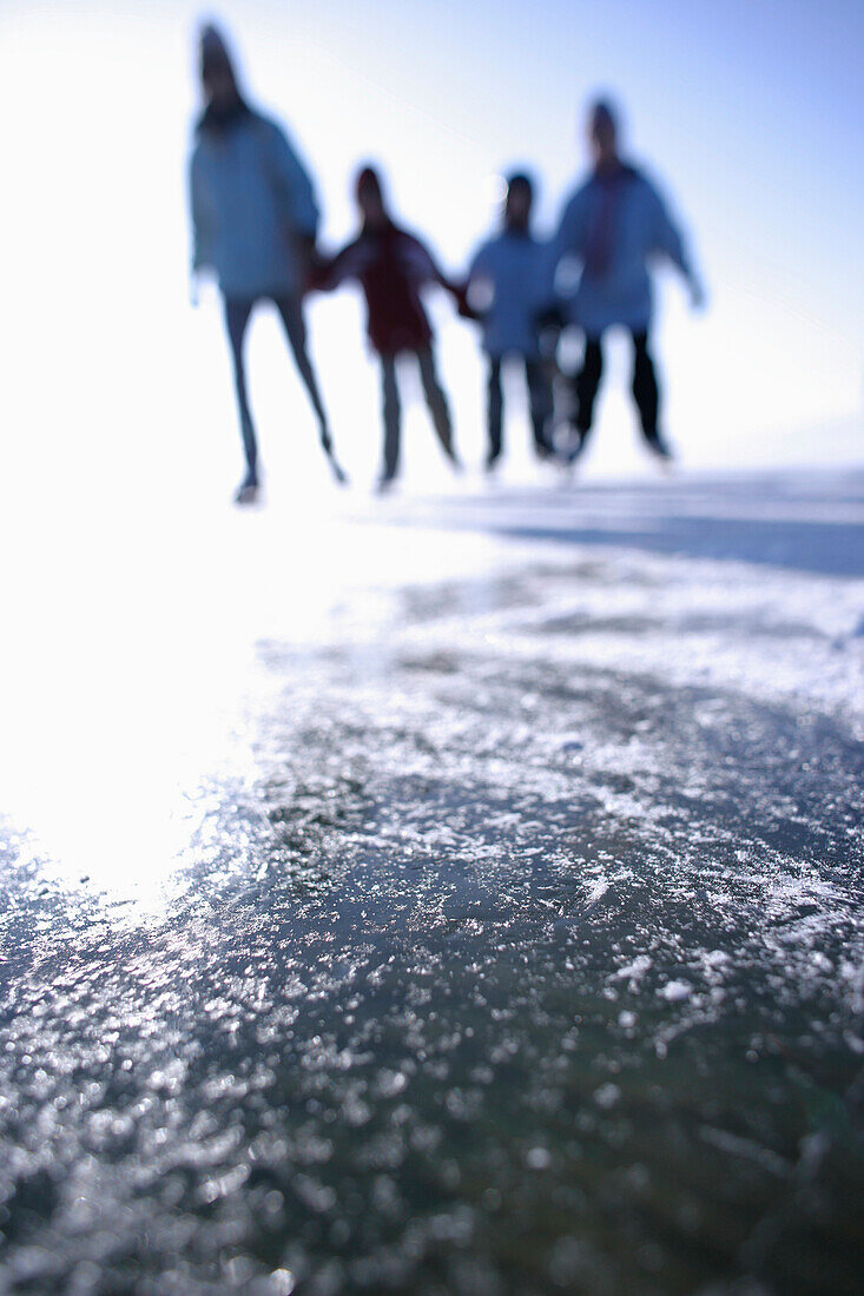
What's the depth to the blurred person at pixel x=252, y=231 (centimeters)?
332.7 cm
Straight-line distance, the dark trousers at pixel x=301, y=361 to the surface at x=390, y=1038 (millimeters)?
2874 mm
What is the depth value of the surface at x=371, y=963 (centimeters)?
115.3 cm
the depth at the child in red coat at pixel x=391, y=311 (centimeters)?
416.6 cm
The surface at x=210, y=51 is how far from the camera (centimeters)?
314.8 cm
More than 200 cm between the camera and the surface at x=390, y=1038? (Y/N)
N
